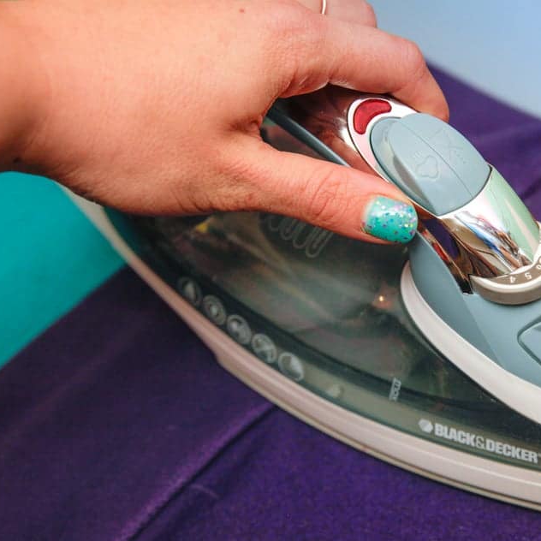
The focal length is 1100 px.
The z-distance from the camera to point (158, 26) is 33.3 cm.
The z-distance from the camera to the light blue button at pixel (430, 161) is 34.0 cm.
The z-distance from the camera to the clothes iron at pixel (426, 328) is 37.3 cm.
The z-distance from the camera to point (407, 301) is 37.9 cm.
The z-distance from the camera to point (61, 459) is 41.6 cm.
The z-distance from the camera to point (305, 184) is 33.6 cm.
